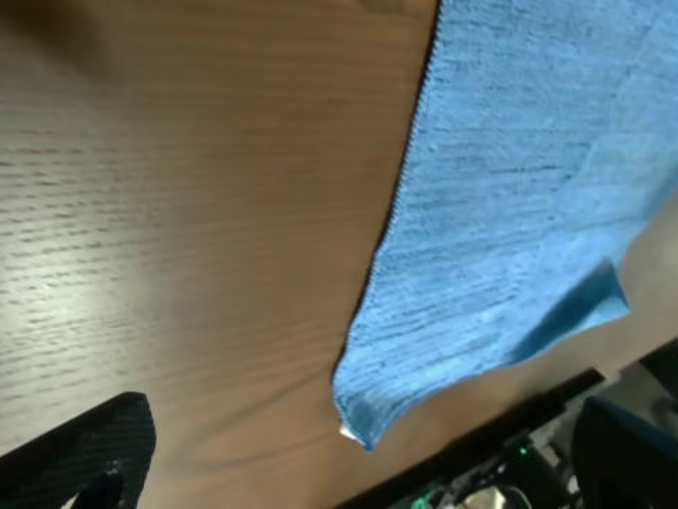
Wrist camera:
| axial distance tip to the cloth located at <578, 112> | 191 mm |
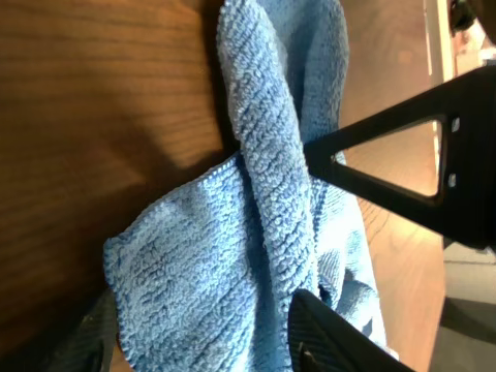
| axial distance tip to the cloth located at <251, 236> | 46 mm |
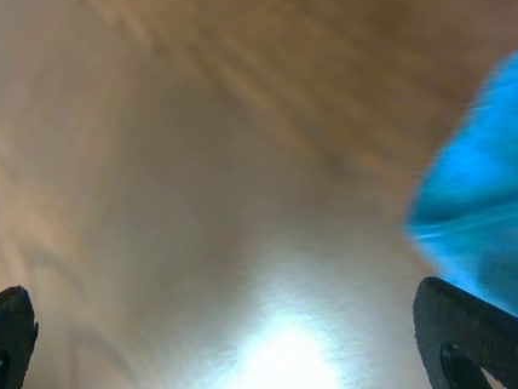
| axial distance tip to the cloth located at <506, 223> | 58 mm |
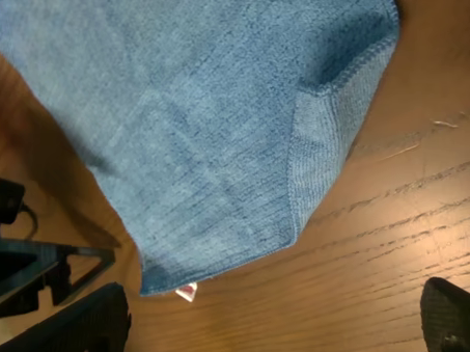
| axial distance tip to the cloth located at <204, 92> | 151 mm |
